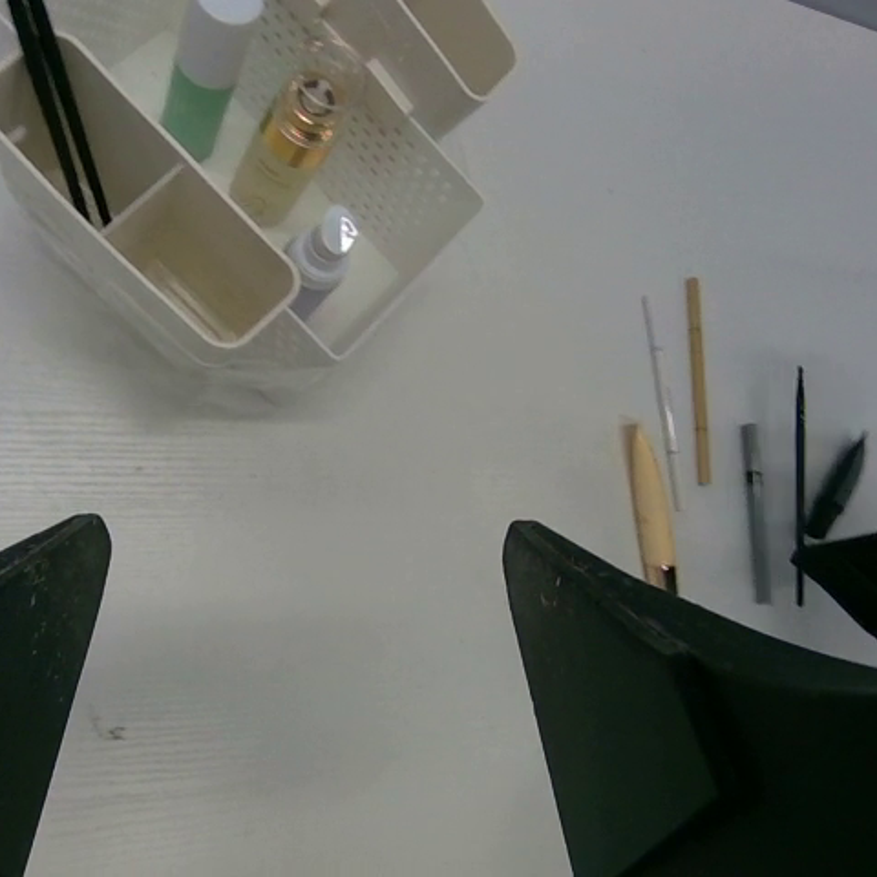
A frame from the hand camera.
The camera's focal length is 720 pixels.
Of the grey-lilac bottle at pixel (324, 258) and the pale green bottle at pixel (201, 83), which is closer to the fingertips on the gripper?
The grey-lilac bottle.
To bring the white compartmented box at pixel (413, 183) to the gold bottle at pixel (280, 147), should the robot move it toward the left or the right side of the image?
Left.
